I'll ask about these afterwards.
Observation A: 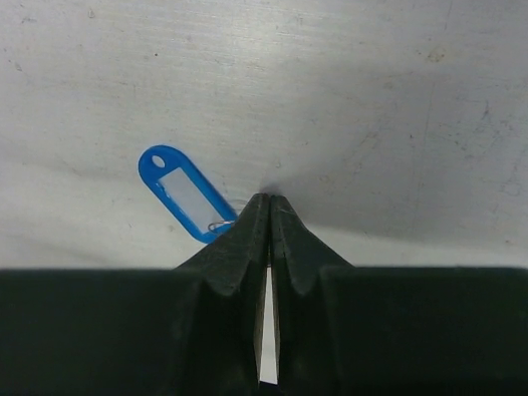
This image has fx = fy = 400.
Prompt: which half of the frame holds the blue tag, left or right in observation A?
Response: left

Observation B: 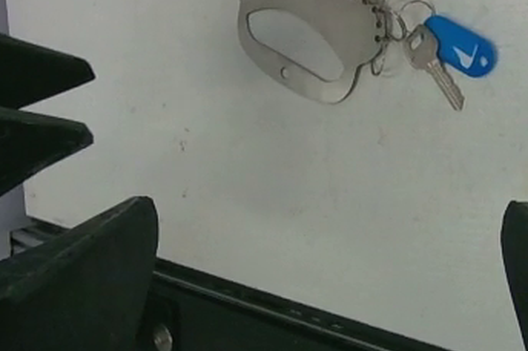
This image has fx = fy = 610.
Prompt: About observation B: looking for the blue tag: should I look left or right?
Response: right

